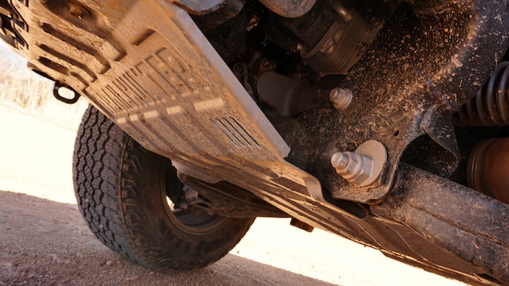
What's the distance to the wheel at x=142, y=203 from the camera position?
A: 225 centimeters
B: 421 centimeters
A: 225 centimeters
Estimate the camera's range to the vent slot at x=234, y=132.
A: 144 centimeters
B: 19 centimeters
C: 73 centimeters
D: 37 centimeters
A: 144 centimeters
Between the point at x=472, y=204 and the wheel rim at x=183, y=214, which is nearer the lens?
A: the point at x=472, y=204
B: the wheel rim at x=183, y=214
A: the point at x=472, y=204
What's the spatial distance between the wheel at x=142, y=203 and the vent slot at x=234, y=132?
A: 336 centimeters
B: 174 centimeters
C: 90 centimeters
C: 90 centimeters
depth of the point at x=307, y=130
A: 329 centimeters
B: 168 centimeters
B: 168 centimeters
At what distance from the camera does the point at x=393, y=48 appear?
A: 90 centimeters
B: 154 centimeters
B: 154 centimeters
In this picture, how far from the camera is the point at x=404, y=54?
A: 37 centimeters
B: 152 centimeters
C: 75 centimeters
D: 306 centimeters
B: 152 centimeters
